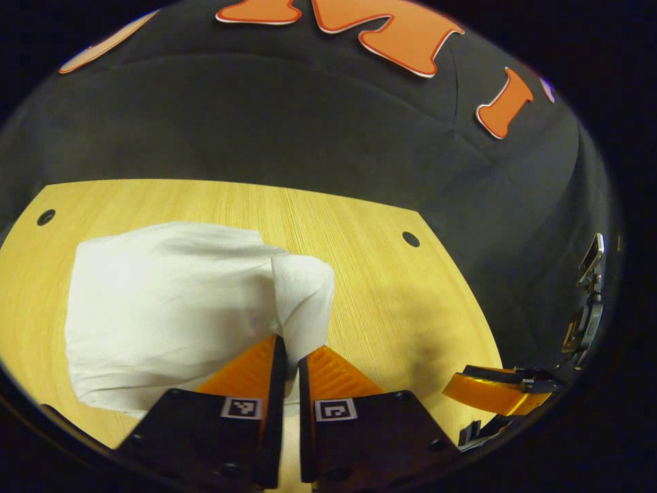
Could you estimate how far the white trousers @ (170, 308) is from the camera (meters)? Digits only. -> 0.162
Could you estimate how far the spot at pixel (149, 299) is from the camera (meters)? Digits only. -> 0.158
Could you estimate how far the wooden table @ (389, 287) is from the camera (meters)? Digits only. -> 0.351
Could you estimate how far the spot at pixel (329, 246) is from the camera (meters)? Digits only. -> 0.348
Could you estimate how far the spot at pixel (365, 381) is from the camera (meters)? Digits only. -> 0.087
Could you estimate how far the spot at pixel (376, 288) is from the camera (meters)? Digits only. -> 0.339
